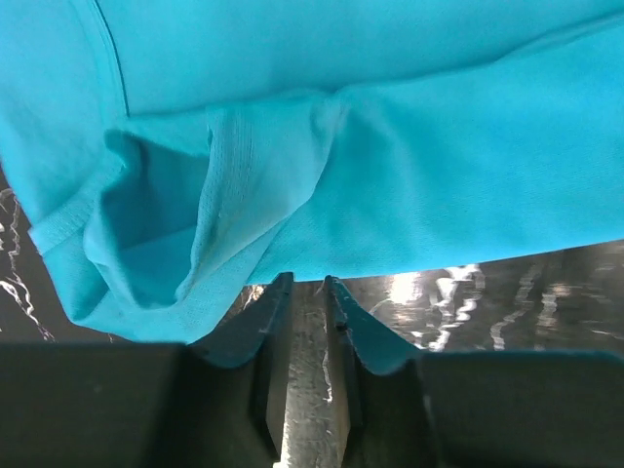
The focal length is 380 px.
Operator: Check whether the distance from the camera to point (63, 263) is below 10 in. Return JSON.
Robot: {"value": true}
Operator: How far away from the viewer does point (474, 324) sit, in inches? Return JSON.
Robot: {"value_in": 8.1}
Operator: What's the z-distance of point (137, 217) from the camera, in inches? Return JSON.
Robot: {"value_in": 7.0}
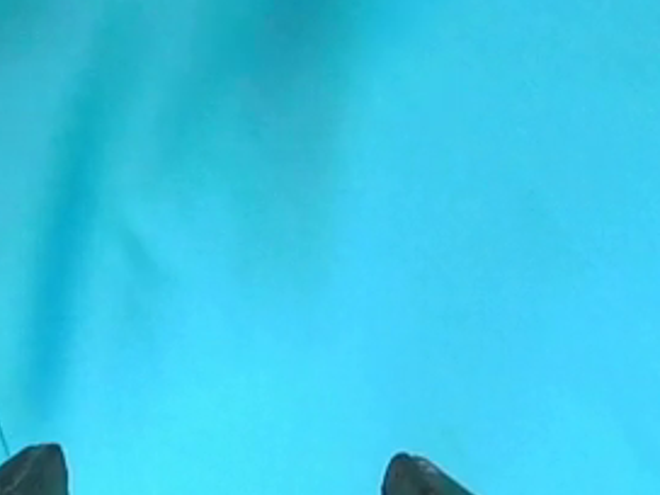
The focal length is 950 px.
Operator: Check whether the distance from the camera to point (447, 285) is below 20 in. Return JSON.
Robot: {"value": true}
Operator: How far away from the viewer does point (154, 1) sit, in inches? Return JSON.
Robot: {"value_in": 9.3}
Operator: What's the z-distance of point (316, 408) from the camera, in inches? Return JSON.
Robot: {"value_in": 10.5}
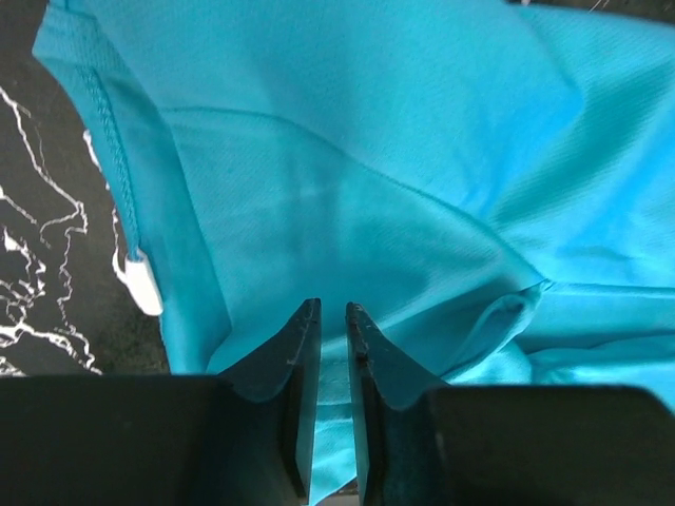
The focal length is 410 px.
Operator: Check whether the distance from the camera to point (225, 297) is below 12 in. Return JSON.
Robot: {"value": true}
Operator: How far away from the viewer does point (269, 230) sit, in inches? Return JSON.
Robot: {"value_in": 6.5}
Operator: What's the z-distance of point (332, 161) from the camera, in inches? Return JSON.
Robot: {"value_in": 6.0}
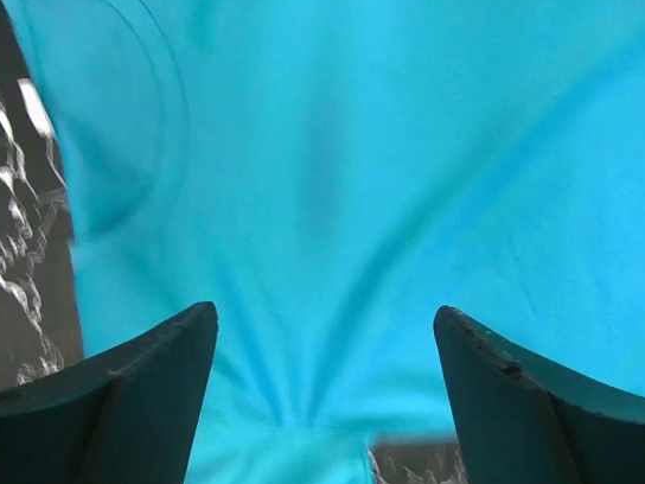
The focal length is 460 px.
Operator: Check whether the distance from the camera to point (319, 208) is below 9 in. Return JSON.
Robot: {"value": false}
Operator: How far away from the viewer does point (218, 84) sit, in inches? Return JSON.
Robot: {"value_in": 10.9}
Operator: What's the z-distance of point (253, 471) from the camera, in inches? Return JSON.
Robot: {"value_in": 12.2}
